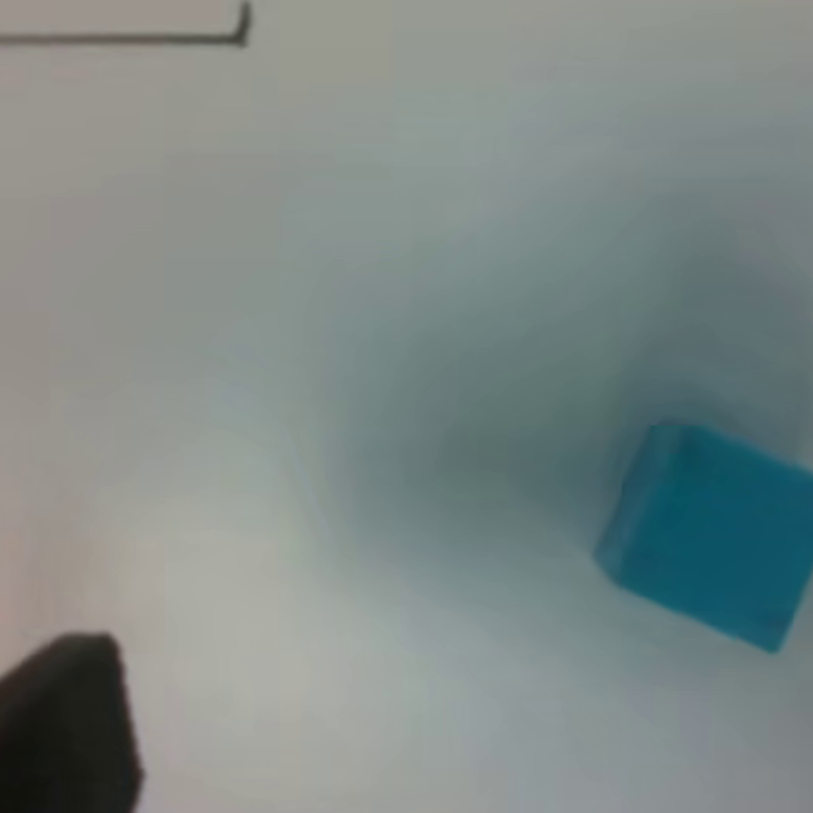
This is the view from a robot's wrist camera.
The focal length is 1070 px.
The distance from the fingertips to the blue cube is 124 millimetres.
